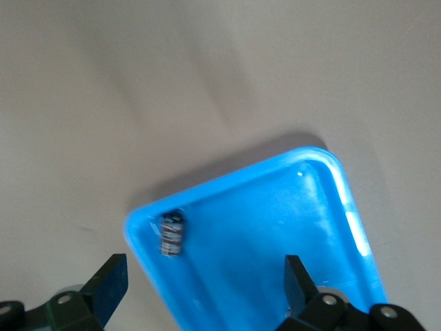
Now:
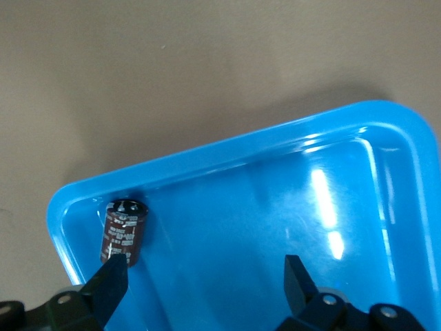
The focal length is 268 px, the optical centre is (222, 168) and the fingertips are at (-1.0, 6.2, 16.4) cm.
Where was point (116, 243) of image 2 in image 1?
[169, 241]
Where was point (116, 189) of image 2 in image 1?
[164, 209]
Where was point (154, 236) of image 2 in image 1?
[191, 234]
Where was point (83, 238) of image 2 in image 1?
[146, 241]
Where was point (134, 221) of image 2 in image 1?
[179, 226]
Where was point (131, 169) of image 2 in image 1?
[174, 198]
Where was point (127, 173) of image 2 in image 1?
[172, 200]
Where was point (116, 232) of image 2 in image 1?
[168, 234]
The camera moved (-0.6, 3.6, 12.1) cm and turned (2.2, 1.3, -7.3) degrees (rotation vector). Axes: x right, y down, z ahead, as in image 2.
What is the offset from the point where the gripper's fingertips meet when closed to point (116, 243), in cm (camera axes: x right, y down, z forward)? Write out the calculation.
Match in image 1: (169, 241)
Lens distortion: small
Corrected for the turn = (169, 241) rotated by (-2.2, -1.3, 7.3) degrees = (152, 245)
Shift in x = 152 - 116 = 36 px
Pixels from centre = 152 - 222 = -70 px
Depth = (focal length × move right - pixels from centre × move ahead) / shift = (268 × (-0.6) - (-70) × 12.1) / 36 = (-160.8 - (-847)) / 36 = 686.2 / 36 = 19.1 cm
Right of the camera ≈ -7.7 cm
Down from the camera ≈ 5.4 cm
From the fingertips = (right, down, depth) - fingertips = (-7.7, 5.4, 19.1) - (-1.0, 6.2, 16.4) = (-6.7, -0.8, 2.7) cm
Would the fingertips close on that exact spot? no
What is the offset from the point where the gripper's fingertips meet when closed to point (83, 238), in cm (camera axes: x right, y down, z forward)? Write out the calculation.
Match in image 1: (146, 241)
Lens distortion: small
Corrected for the turn = (146, 241) rotated by (-2.2, -1.3, 7.3) degrees = (129, 242)
Shift in x = 129 - 83 = 46 px
Pixels from centre = 129 - 222 = -93 px
Depth = (focal length × move right - pixels from centre × move ahead) / shift = (268 × (-0.6) - (-93) × 12.1) / 46 = (-160.8 - (-1125.3)) / 46 = 964.5 / 46 = 21.0 cm
Right of the camera ≈ -11.0 cm
Down from the camera ≈ 5.6 cm
From the fingertips = (right, down, depth) - fingertips = (-11.0, 5.6, 21.0) - (-1.0, 6.2, 16.4) = (-10.0, -0.6, 4.6) cm
Would the fingertips close on that exact spot? no
